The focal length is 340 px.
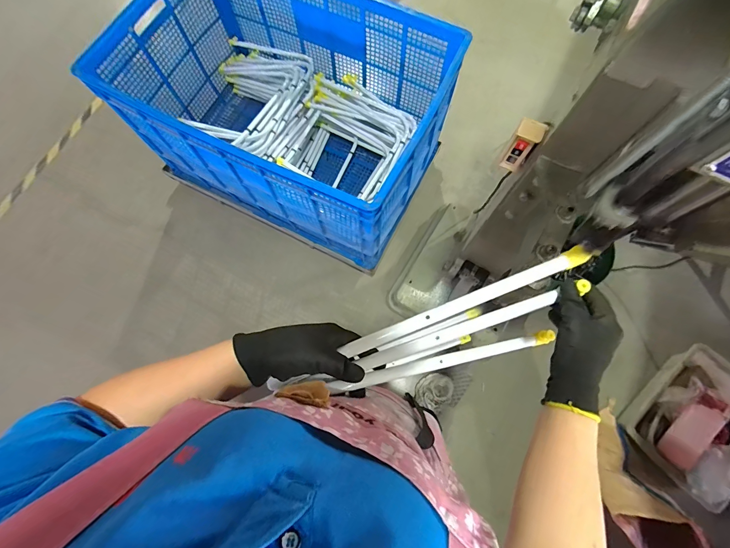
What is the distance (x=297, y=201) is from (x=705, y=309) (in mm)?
1738

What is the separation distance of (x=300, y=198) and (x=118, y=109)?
641mm

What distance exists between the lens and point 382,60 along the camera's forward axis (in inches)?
48.84

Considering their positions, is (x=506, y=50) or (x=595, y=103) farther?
(x=506, y=50)

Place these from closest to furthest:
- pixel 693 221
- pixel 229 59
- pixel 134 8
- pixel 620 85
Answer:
pixel 693 221 < pixel 620 85 < pixel 134 8 < pixel 229 59

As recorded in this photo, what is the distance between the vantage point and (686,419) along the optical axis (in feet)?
4.006

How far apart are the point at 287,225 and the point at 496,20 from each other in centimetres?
167.7

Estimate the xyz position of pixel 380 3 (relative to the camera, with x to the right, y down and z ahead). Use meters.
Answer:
(0.050, -0.840, 1.049)

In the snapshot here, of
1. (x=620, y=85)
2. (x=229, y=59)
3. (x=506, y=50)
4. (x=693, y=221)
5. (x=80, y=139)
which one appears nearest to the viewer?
(x=693, y=221)

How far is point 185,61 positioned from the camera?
128.6 centimetres

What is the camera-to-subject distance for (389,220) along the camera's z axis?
3.832 ft

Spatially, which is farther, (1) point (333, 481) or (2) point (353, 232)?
(2) point (353, 232)

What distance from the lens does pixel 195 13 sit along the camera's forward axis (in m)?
1.223

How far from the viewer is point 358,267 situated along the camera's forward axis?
1.449 metres

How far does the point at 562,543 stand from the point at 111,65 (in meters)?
1.493

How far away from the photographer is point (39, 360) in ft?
4.885

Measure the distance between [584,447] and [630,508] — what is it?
93.4 cm

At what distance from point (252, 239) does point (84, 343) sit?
93.2cm

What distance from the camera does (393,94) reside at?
1.337 m

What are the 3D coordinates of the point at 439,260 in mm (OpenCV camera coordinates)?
(298, -53, 1334)

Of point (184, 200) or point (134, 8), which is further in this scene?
point (184, 200)

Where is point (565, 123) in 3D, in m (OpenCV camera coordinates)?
(0.327, -0.245, 0.548)

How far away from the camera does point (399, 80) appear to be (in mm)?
1280
